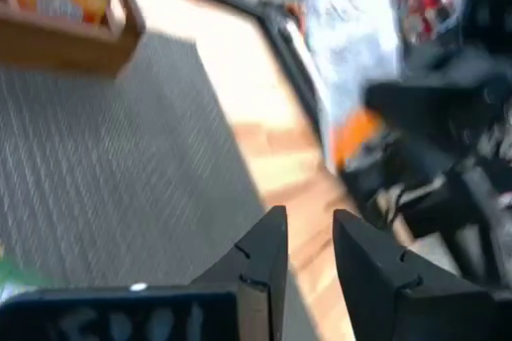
required lateral move for the wooden tray at (19, 38) - Left
jaw tips to the wooden tray at (19, 38) forward along the gripper's axis - 5.0 inches
